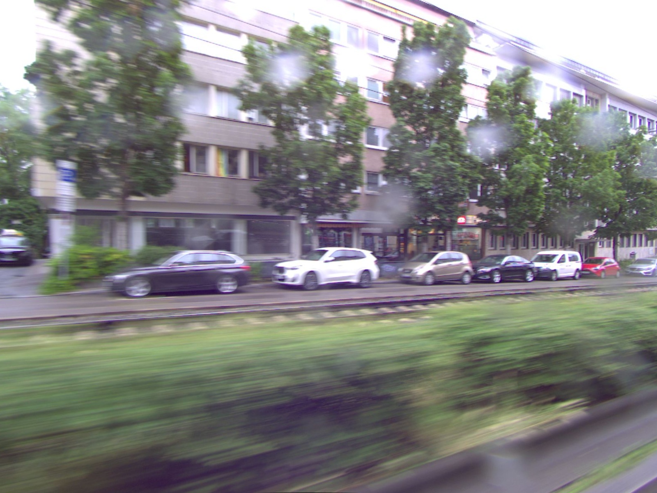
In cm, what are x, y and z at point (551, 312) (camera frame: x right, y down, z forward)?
(197, 56, 367)

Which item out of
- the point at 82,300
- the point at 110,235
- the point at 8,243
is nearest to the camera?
the point at 82,300

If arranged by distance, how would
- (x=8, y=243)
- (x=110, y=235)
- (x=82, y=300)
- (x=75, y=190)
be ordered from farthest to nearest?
1. (x=110, y=235)
2. (x=8, y=243)
3. (x=75, y=190)
4. (x=82, y=300)

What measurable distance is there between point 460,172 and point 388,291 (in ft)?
36.4

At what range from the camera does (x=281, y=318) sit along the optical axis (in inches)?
358

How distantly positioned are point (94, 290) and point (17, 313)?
4476 millimetres

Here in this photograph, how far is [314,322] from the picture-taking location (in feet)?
27.4

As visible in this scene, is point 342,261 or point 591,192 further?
point 591,192

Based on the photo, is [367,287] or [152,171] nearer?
[152,171]

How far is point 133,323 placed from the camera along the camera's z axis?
306 inches

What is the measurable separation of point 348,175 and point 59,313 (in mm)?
12798

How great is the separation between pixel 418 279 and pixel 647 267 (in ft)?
77.4

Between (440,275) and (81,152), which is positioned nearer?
(81,152)

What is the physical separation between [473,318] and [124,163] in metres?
14.2

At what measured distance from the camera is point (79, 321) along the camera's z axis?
762cm

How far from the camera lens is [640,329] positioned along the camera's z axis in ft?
13.3

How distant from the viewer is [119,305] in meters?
10.1

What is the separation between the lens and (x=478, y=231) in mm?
32862

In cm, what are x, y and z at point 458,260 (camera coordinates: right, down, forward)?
(632, 65, 2010)

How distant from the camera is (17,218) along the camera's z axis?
33473 mm

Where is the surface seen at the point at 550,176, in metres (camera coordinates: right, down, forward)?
(16.27, -4.98, 30.58)

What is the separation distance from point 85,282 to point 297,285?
754 cm

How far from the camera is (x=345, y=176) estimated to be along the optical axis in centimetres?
1996
